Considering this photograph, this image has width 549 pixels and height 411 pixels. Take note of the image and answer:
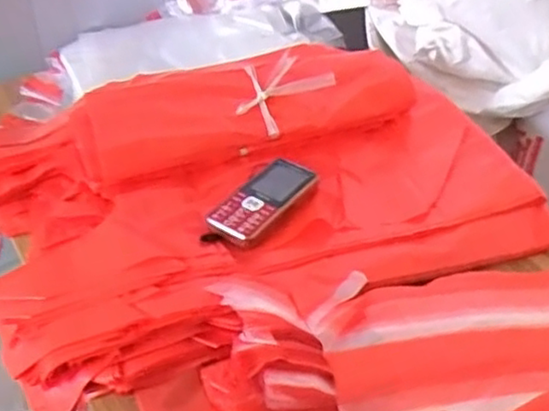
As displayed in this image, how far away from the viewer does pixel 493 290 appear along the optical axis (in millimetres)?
505

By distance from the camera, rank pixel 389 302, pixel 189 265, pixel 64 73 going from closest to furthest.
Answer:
pixel 389 302, pixel 189 265, pixel 64 73

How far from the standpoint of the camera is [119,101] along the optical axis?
696 mm

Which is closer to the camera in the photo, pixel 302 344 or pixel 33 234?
pixel 302 344

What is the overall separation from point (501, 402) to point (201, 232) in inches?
11.64

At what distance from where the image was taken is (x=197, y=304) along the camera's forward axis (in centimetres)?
53.2

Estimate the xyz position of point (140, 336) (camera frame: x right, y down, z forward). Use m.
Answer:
(-0.106, 0.103, 0.512)

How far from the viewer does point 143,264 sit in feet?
1.835

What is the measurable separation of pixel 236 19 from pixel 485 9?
34.2 cm

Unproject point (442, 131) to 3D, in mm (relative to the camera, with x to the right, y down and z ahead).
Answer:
(186, -82, 734)

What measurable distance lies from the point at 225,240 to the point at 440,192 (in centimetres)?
22.0

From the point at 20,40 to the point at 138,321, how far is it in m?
0.538

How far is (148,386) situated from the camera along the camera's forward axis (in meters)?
0.511

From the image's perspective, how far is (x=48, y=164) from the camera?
0.688 metres

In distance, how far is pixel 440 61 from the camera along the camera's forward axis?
87.9cm

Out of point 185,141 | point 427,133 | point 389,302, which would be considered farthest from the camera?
point 427,133

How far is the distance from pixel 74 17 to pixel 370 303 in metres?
0.775

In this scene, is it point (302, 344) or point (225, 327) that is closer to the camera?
point (302, 344)

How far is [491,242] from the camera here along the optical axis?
0.621 meters

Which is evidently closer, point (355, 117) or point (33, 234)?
point (33, 234)

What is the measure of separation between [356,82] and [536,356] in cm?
37.4

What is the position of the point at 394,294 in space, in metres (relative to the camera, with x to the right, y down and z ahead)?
(0.095, 0.071, 0.524)

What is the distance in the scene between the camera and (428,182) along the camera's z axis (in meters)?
0.671
